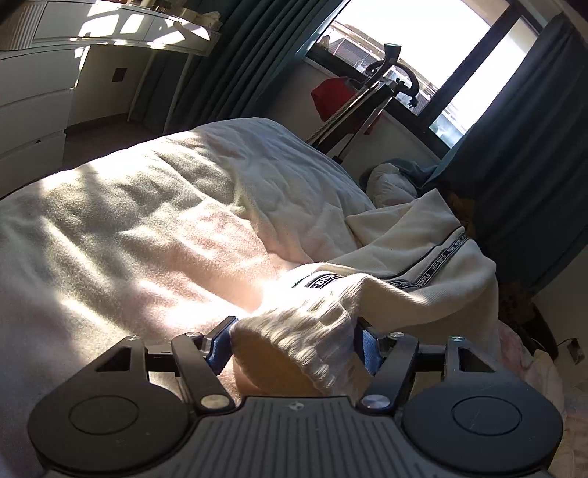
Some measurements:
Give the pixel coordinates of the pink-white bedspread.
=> (140, 228)
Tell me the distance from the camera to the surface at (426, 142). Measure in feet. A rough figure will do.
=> 5
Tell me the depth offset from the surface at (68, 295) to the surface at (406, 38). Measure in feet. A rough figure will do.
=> 3
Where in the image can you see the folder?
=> not visible
